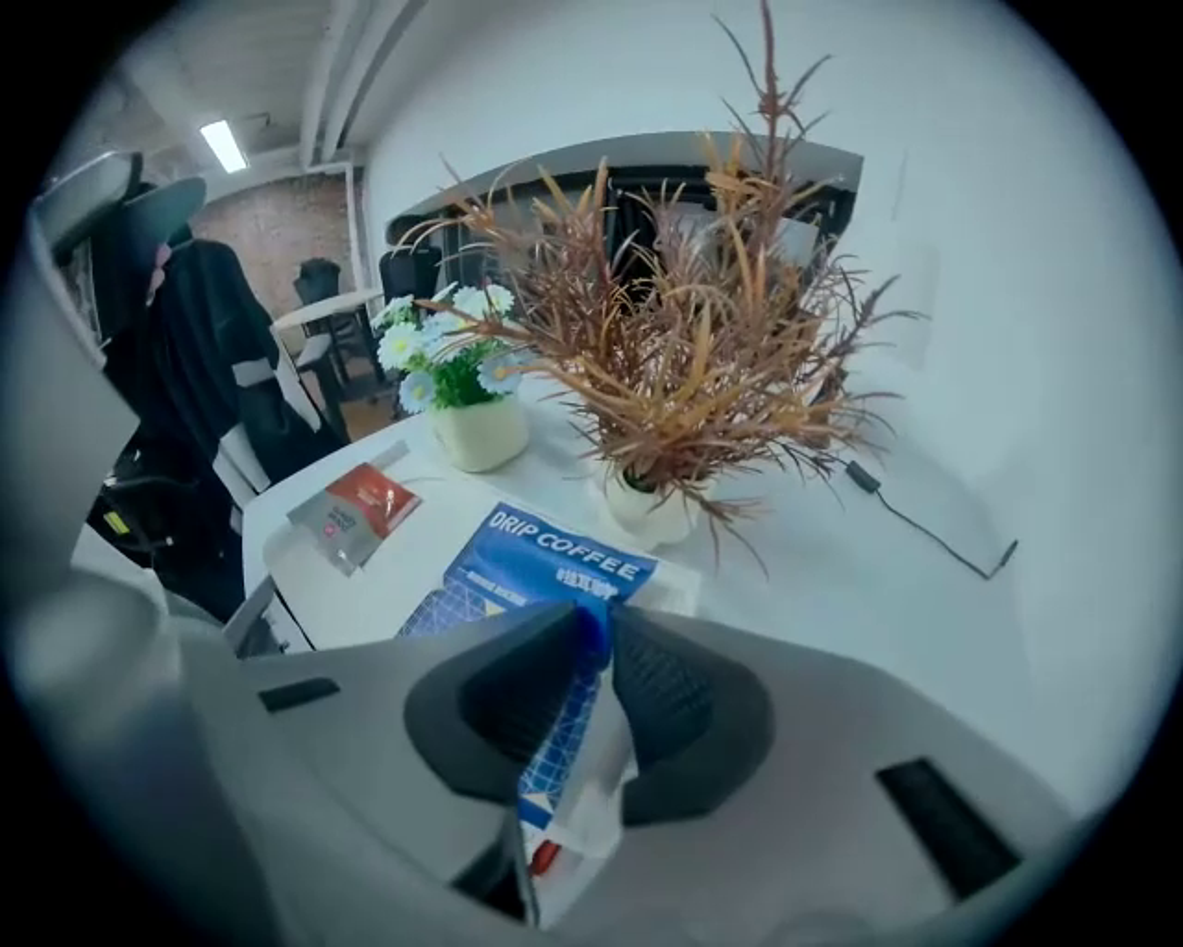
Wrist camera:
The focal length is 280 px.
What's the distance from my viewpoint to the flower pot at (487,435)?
approx. 27.4cm

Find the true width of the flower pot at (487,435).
approx. 9.6cm

